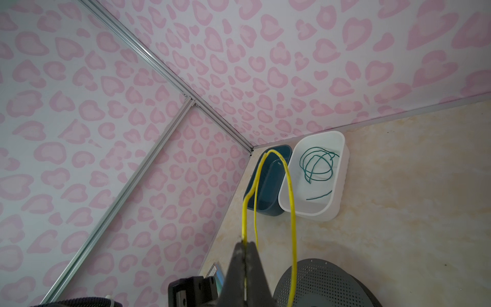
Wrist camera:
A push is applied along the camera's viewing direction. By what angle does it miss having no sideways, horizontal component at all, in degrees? 63 degrees
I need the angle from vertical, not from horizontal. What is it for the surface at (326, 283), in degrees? 89 degrees
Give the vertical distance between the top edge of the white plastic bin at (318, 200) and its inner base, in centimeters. 6.2 centimeters
